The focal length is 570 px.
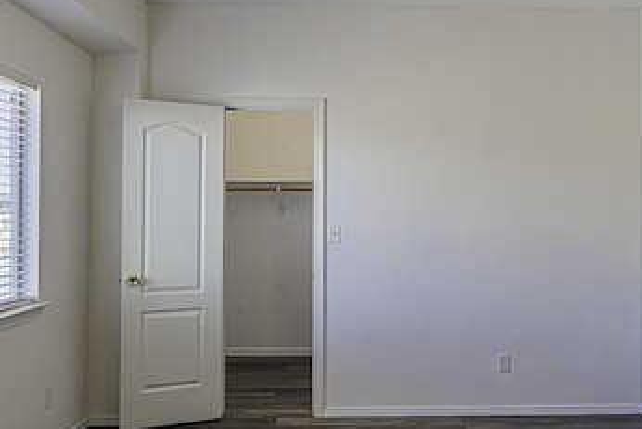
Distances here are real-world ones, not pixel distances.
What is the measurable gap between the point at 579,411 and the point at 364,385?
143 centimetres

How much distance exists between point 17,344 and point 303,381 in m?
2.20

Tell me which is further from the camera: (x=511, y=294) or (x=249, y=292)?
(x=249, y=292)

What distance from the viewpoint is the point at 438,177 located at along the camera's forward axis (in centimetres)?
366

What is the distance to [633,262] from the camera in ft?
11.8

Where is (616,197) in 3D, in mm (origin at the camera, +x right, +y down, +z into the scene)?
(1977, -111, 3615)

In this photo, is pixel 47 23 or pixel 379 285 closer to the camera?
pixel 47 23

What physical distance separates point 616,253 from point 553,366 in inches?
33.8

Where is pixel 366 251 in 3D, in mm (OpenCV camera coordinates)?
(308, 242, 3697)

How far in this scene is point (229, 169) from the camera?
17.2 feet

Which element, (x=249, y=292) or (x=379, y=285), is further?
(x=249, y=292)

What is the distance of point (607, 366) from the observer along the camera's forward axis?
3.62m

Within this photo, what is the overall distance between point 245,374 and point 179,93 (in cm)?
233

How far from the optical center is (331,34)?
370 cm

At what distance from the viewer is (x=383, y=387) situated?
3700mm

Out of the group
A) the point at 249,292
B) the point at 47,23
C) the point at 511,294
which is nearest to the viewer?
the point at 47,23

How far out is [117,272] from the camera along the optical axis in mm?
3665

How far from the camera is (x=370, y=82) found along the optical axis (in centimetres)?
369

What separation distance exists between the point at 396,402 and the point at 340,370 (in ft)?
1.38

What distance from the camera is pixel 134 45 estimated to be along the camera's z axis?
11.6 ft

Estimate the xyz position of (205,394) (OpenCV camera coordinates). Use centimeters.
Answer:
(-71, 113, 367)

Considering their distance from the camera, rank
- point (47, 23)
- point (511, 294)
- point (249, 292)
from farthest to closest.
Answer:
point (249, 292) > point (511, 294) > point (47, 23)

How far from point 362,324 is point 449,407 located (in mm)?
794
